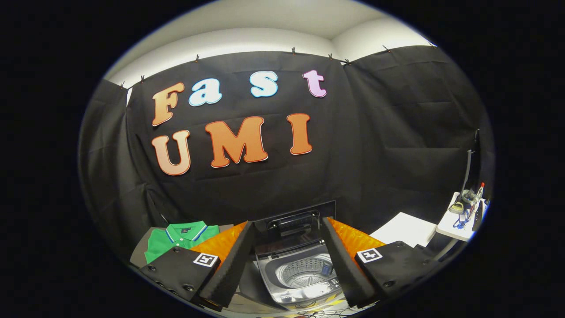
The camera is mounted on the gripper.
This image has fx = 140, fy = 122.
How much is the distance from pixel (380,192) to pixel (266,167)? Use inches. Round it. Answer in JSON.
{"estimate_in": 40}

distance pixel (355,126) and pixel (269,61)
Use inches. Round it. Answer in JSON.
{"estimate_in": 38}

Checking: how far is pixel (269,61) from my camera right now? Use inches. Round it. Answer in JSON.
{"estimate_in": 33}

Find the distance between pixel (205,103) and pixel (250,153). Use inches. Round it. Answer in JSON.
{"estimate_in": 20}

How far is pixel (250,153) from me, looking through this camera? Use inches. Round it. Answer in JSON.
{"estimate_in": 35}

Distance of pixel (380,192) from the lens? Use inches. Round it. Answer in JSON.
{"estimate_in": 41}

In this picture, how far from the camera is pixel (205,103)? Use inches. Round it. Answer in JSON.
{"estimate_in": 29}

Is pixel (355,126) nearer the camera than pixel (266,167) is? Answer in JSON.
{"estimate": false}

